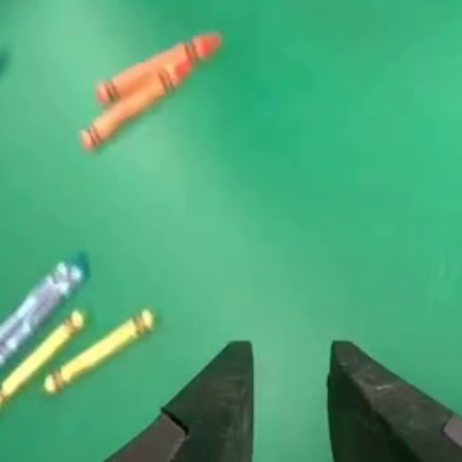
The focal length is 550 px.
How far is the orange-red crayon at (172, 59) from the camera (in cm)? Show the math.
True size: about 9.2 cm
Edges: (98, 95), (221, 37)
Apparent size = sqrt((221 - 98)^2 + (95 - 37)^2) = 136 px
Distance from the camera = focal length * true size / apparent size = 550 * 9.2 / 136 = 37.2 cm
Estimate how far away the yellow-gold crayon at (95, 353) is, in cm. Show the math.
True size: about 7.9 cm
Edges: (46, 387), (152, 316)
Apparent size = sqrt((152 - 46)^2 + (387 - 316)^2) = 128 px
Distance from the camera = focal length * true size / apparent size = 550 * 7.9 / 128 = 33.9 cm
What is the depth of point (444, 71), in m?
0.323
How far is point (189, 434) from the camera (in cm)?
6.9
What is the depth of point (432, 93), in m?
0.321
